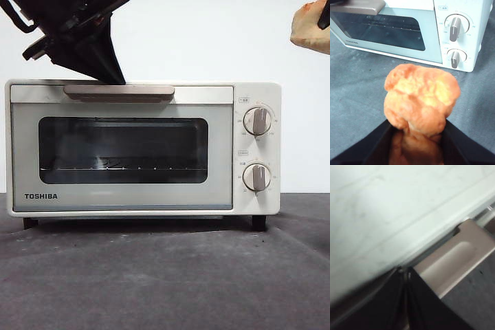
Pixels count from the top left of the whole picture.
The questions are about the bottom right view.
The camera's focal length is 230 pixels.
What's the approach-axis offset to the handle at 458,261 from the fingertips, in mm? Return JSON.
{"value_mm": 6}
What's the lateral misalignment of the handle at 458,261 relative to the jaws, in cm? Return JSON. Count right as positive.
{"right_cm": 3.2}
